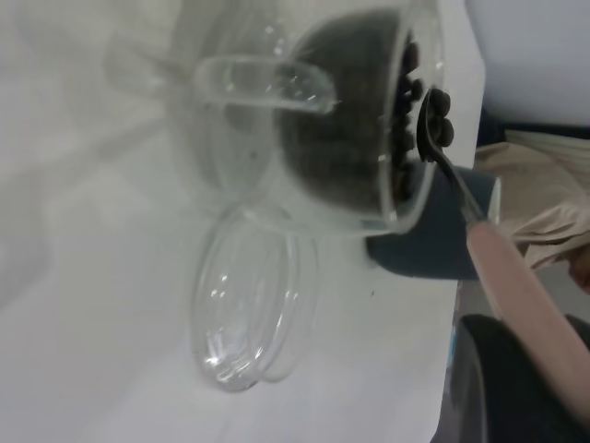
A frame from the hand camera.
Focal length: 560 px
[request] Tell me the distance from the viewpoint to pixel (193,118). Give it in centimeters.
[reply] Roughly 23 centimeters.
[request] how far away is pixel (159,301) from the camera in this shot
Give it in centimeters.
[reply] Around 23 centimeters.
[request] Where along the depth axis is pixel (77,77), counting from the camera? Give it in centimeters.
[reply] I'd say 17 centimeters.
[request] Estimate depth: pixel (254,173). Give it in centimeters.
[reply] Around 25 centimeters.
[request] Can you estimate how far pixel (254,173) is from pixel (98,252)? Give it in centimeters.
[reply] 8 centimeters or so.
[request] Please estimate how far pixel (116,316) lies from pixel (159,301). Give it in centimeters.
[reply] I'd say 2 centimeters.
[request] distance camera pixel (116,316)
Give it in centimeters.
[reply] It's about 21 centimeters away.
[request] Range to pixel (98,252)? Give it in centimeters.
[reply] I'd say 19 centimeters.
